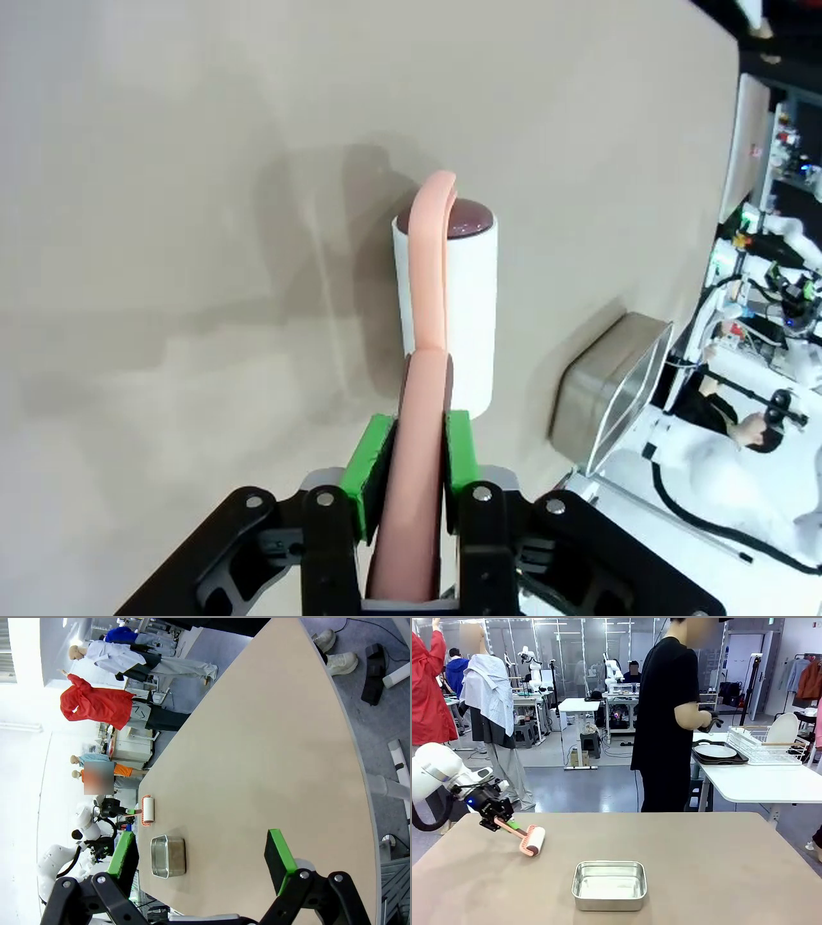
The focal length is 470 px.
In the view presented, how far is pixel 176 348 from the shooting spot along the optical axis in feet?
0.499

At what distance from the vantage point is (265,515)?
97 millimetres

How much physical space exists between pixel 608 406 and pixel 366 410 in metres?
0.241

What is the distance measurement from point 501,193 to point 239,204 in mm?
152

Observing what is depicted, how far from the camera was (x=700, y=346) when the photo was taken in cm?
202.0

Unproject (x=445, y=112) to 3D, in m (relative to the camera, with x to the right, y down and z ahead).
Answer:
(0.016, -0.093, 0.200)

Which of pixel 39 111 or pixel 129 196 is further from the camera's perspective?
pixel 129 196

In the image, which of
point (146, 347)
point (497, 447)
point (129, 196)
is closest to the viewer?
point (129, 196)

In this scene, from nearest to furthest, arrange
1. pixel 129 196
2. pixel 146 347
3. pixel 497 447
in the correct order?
pixel 129 196 → pixel 146 347 → pixel 497 447

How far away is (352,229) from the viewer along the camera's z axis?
0.189 metres

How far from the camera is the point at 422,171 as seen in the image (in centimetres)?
20.4

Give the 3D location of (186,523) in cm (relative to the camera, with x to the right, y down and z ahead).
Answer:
(-10.1, 9.4, 18.0)

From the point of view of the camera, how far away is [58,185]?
0.342 feet

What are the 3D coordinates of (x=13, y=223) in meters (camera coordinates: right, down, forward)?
(-0.114, -0.026, 0.097)

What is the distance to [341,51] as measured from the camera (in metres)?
0.152

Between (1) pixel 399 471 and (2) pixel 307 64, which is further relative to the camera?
(2) pixel 307 64

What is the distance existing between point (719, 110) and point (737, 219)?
1623 mm

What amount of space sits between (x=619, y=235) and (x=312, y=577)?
0.411 m

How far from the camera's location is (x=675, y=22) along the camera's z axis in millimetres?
359

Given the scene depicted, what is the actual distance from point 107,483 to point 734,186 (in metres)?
2.151

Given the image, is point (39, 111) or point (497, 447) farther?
point (497, 447)

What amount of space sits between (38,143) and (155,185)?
4.2 cm

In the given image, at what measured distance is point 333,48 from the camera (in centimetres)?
15.0
